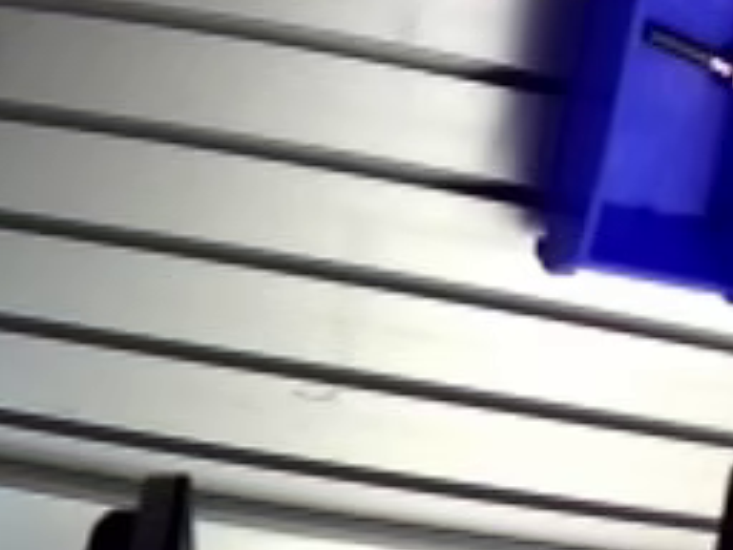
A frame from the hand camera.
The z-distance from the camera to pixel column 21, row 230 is 0.475 m.
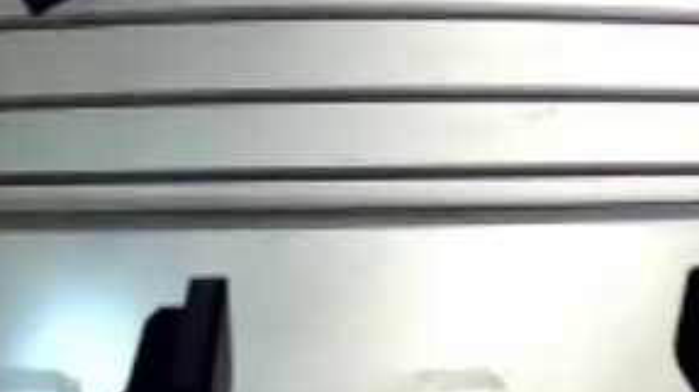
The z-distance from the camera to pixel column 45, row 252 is 0.567 m.
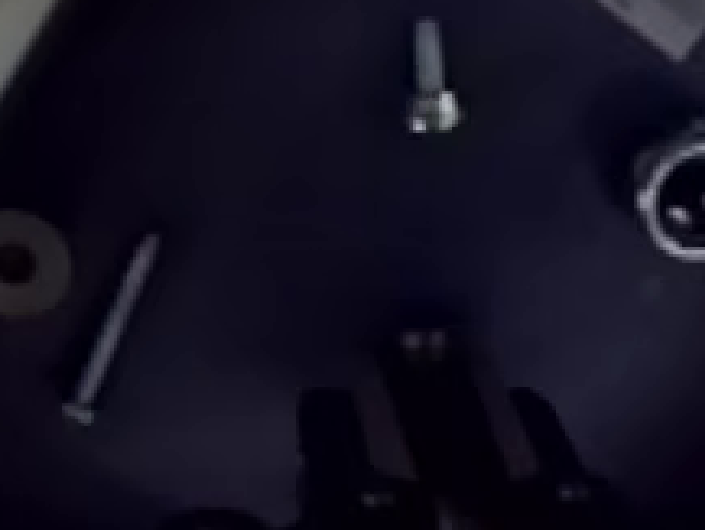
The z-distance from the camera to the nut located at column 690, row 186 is 0.171 m.
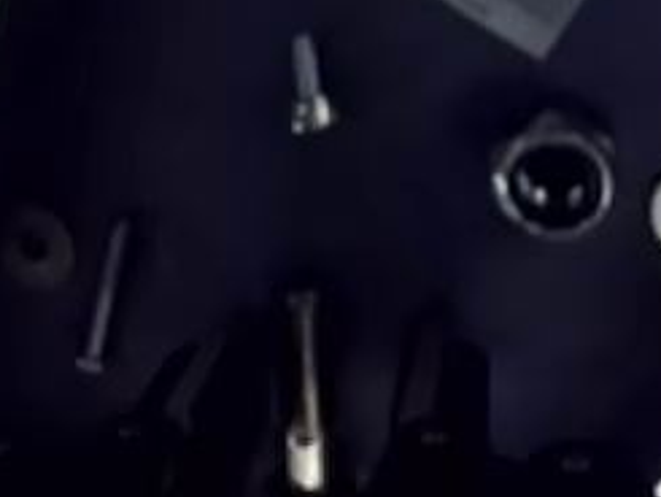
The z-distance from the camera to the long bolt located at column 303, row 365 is 0.179 m.
